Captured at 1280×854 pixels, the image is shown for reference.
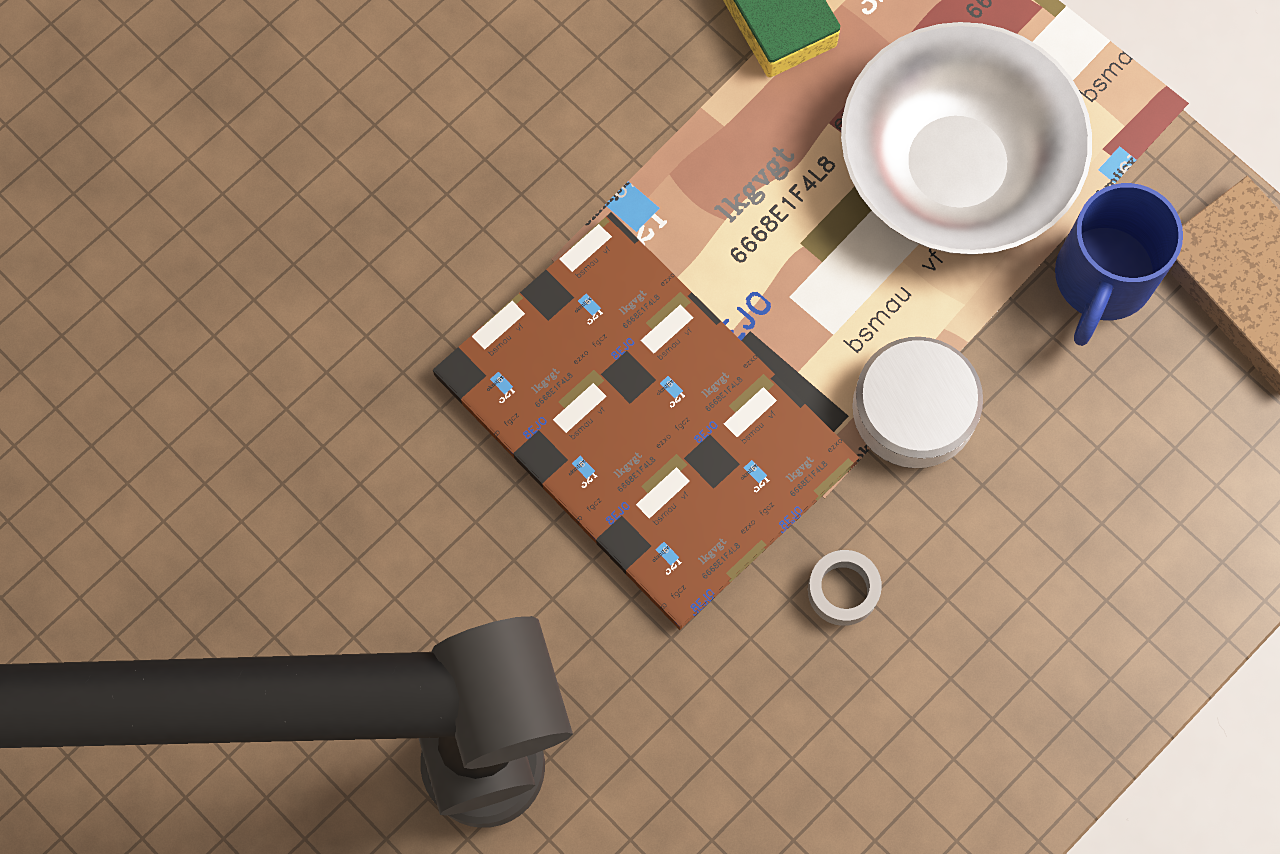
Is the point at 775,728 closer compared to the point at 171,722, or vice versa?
the point at 171,722

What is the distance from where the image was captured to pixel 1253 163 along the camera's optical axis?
237.9 centimetres

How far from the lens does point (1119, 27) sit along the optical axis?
95.51 inches

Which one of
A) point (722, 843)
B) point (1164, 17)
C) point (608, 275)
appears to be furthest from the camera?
point (1164, 17)

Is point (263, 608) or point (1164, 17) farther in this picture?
point (1164, 17)

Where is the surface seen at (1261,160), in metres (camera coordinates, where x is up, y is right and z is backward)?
(0.301, 0.701, -2.380)

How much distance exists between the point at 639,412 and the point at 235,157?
13.64 inches

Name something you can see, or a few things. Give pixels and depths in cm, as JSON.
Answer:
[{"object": "bowl", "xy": [966, 138], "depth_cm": 149.4}, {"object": "mug", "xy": [1120, 246], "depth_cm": 147.2}]

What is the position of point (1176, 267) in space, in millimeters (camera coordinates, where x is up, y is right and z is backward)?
(110, 370, -1456)

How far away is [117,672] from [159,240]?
1.433 feet

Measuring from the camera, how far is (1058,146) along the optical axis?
1473mm

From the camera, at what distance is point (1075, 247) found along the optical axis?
1404mm

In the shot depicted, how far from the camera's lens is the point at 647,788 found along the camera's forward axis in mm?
1376

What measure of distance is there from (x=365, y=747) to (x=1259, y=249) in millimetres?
694

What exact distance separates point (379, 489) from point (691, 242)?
277mm

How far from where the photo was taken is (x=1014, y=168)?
1.487 m

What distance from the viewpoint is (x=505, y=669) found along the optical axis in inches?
43.38

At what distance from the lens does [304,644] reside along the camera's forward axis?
55.24 inches
